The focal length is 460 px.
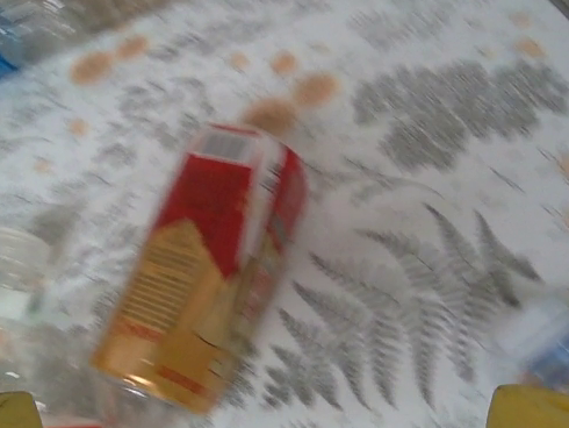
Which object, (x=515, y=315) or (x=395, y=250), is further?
(x=395, y=250)

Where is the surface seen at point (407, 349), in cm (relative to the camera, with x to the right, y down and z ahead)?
(6.2, 6.9, 23.1)

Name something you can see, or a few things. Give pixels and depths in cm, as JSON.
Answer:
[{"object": "red-and-gold labelled bottle", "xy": [209, 271], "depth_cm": 20.3}]

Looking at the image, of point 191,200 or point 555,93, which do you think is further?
point 555,93

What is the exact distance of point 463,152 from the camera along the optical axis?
0.282 meters

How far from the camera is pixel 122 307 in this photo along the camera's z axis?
0.656 ft

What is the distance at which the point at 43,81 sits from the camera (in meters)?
0.395

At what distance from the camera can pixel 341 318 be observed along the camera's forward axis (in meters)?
0.244

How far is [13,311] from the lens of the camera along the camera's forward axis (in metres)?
0.251

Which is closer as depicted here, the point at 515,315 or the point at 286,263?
the point at 515,315

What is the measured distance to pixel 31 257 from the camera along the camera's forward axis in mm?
253

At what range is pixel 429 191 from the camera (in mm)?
273

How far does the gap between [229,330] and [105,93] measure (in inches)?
10.11

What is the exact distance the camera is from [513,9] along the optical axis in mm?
332

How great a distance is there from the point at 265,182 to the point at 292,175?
0.020 m

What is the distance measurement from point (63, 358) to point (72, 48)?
0.938 feet

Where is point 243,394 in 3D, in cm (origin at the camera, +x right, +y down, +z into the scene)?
(-2.2, 9.5, 23.3)

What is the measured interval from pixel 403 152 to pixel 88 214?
216mm
